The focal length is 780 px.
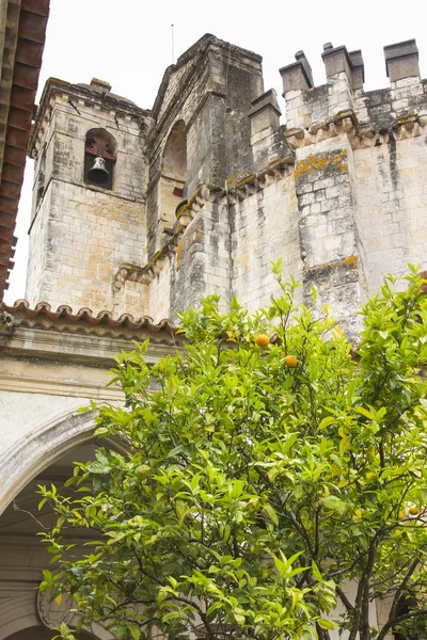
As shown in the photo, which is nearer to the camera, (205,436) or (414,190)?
(205,436)

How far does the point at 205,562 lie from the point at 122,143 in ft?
41.6

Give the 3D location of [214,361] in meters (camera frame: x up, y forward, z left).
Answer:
(-0.25, 4.83, 0.00)

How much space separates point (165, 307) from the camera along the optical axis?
12.6 metres

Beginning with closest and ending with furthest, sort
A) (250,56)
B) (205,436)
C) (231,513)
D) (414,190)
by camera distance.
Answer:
(231,513), (205,436), (414,190), (250,56)

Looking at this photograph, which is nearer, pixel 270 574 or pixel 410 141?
pixel 270 574

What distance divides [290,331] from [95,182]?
36.3ft

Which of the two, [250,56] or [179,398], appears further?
[250,56]

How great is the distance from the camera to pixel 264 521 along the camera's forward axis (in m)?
4.40

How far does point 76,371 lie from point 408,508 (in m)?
3.40

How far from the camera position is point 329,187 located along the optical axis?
10305 millimetres

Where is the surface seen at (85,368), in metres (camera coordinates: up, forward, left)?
(-0.44, 7.09, 1.16)

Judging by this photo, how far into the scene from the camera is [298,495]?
3758 millimetres

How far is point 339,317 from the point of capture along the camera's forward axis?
30.3 feet

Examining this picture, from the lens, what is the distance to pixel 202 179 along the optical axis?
1209 cm

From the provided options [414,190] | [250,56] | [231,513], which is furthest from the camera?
[250,56]

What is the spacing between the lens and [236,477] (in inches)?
174

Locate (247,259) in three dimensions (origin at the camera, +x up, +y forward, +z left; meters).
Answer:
(0.88, 11.41, -0.49)

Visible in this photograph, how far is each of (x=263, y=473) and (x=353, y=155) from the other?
7573 millimetres

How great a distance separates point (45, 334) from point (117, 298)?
7218 mm

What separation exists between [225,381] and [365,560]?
1.44 metres

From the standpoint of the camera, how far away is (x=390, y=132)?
35.4 ft

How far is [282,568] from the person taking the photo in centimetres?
347
